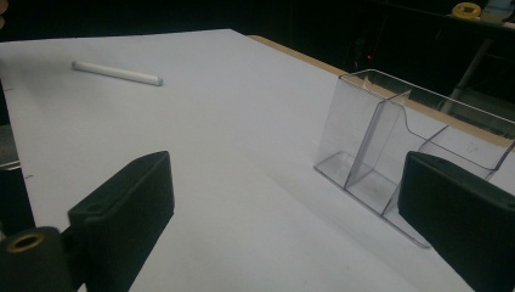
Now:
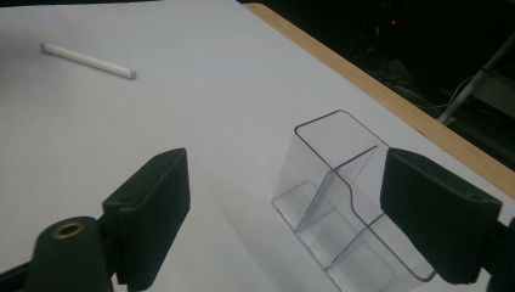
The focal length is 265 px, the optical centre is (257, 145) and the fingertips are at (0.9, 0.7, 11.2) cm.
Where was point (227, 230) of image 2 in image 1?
[278, 191]
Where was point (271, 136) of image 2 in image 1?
[298, 123]
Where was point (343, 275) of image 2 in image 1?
[399, 216]
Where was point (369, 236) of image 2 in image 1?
[432, 147]
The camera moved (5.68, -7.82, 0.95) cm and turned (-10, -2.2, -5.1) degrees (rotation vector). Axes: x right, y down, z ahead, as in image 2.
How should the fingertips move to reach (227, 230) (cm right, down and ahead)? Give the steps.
Same point in image 1: (278, 191)
Lens distortion: small
Without the rotation = (278, 191) rotated by (10, 2.2, 5.1) degrees = (286, 147)
Parallax in y = 147 - 230 = -83 px
Pixels from centre = 147 - 145 = 2 px
Depth = (focal length · move down - pixels from centre · move ahead) / parallax = (265 · (-7.82) - 2 · 0.95) / (-83) = (-2072.3 - 1.9) / (-83) = -2074.2 / (-83) = 25.0 cm
Right of the camera = (x - centre x) · depth / focal length = (227 - 257) · 25.0 / 265 = -2.8 cm
Down from the camera = (y - centre y) · depth / focal length = (230 - 145) · 25.0 / 265 = 8.0 cm
From the fingertips = (right, down, depth) - fingertips = (-2.8, 8.0, 25.0) - (0.9, 0.7, 11.2) = (-3.7, 7.3, 13.8) cm
Between the fingers? no
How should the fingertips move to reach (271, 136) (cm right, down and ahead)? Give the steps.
Same point in image 1: (298, 123)
Lens distortion: small
Without the rotation = (298, 123) rotated by (10, 2.2, 5.1) degrees = (314, 79)
Parallax in y = 79 - 136 = -57 px
Pixels from centre = 79 - 145 = -66 px
Depth = (focal length · move down - pixels from centre · move ahead) / parallax = (265 · (-7.82) - (-66) · 0.95) / (-57) = (-2072.3 - (-62.7)) / (-57) = -2009.6 / (-57) = 35.3 cm
Right of the camera = (x - centre x) · depth / focal length = (271 - 257) · 35.3 / 265 = 1.9 cm
Down from the camera = (y - centre y) · depth / focal length = (136 - 145) · 35.3 / 265 = -1.2 cm
From the fingertips = (right, down, depth) - fingertips = (1.9, -1.2, 35.3) - (0.9, 0.7, 11.2) = (1.0, -1.9, 24.1) cm
Between the fingers? no
